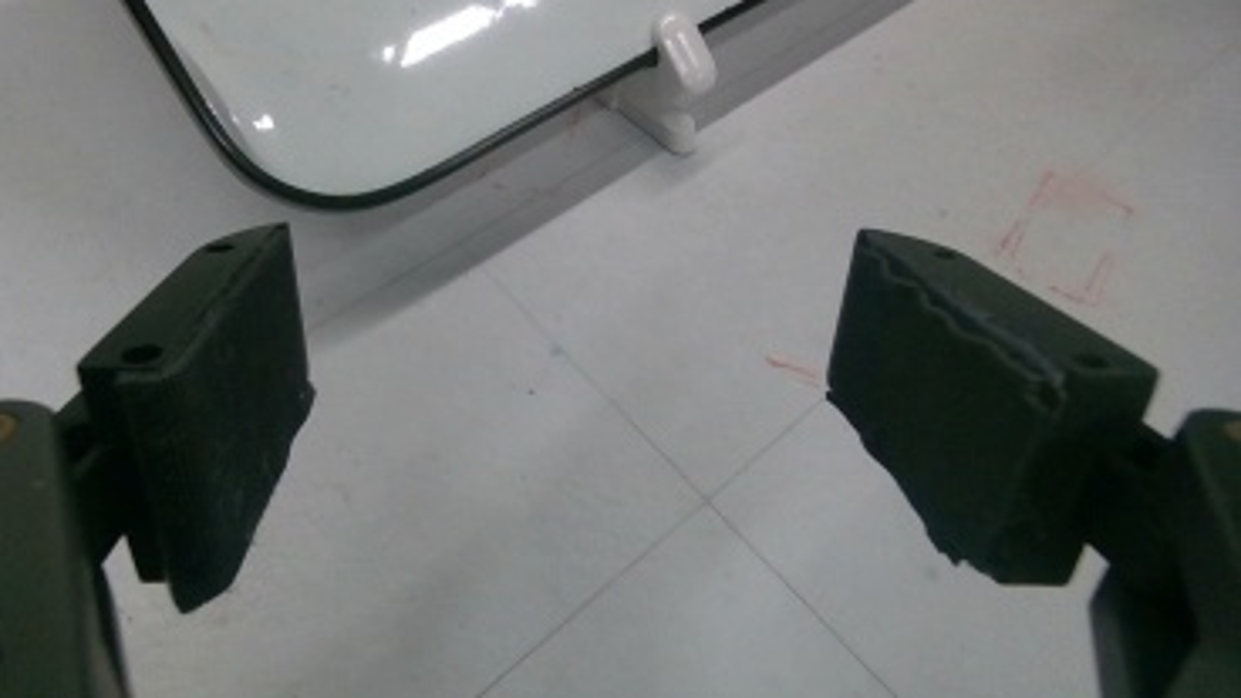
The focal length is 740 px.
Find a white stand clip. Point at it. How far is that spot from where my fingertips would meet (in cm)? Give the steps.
Where the fingertips would meet: pixel (558, 309), depth ≈ 10.8 cm
White stand clip: pixel (652, 96), depth ≈ 20.8 cm
Ahead = object depth - fingertip depth = 20.8 - 10.8 = 10.0 cm
Right of the fingertips ≈ 3.1 cm
Down from the fingertips ≈ -6.5 cm
Straight-line distance = √(ahead² + right² + down²) = √(10.0² + 3.1² + (-6.5)²) = 12.3 cm
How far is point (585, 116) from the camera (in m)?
0.228
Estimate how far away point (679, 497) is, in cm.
16.2
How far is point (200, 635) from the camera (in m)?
0.144
